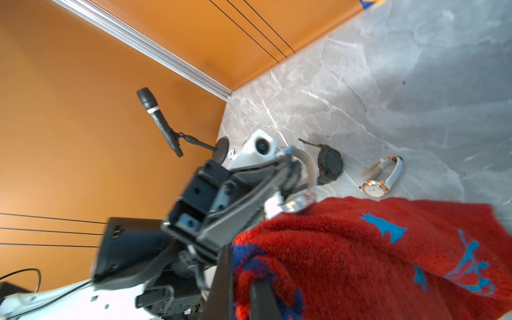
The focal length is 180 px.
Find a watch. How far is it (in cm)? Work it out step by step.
Location: (376, 188)
Edge pixels: (372, 165), (392, 185)
Span in pixels = sqrt((392 - 372)^2 + (185 - 165)^2) = 28 px
True span ≈ 4.1 cm
Distance from the camera = focal length * true span / span in pixels = 180 * 4.1 / 28 = 26.4 cm
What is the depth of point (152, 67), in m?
0.717
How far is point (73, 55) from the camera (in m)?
0.582
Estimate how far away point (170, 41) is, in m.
0.673
